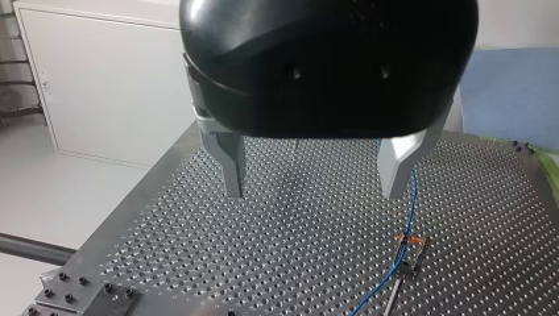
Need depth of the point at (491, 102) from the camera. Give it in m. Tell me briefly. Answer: 1.21 metres from the camera.
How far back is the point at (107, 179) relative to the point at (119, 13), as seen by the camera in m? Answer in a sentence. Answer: The point at (107, 179) is farther by 0.32 metres.
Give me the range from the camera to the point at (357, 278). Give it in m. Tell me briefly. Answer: Roughly 0.60 metres from the viewpoint.
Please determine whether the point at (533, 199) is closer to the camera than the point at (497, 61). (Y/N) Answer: Y
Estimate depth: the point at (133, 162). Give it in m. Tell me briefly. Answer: Roughly 1.93 metres.
